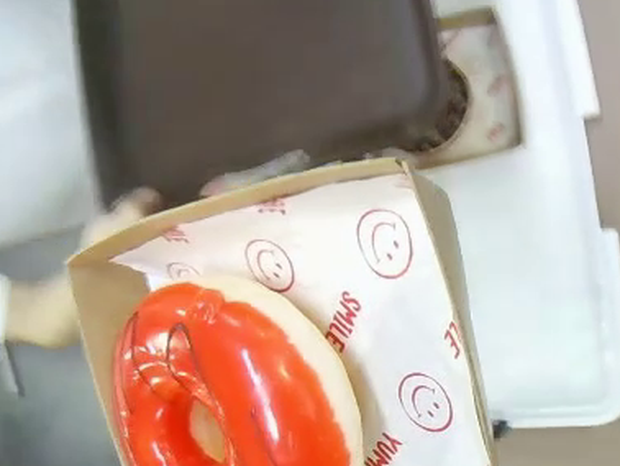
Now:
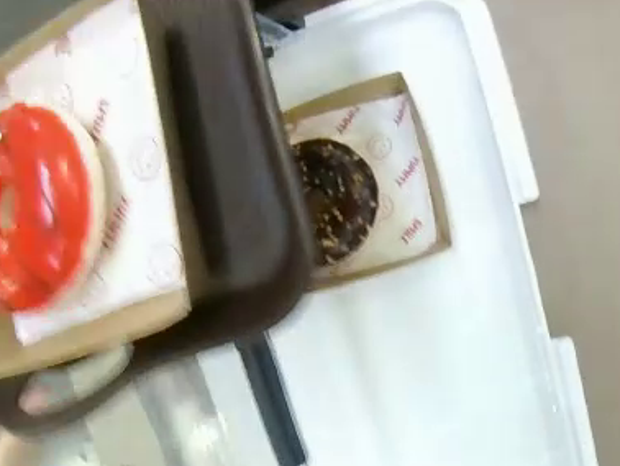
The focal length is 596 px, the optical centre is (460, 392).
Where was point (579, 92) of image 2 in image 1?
out of view
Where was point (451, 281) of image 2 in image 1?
[524, 175]
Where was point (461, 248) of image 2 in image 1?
[533, 149]
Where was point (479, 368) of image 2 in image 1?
[540, 248]
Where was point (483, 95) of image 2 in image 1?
[560, 31]
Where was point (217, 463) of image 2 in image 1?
hidden
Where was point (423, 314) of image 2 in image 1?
[500, 200]
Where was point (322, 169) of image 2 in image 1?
hidden
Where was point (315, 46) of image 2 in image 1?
out of view
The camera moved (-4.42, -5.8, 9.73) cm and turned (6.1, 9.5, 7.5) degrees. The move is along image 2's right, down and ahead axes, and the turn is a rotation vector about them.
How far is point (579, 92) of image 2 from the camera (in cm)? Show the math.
Same point in image 1: out of view, so can't triangulate
Depth: about 38.2 cm
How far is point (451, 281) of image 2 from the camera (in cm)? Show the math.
Same point in image 1: (524, 175)
Lens distortion: too large to triangulate
Depth: about 42.7 cm
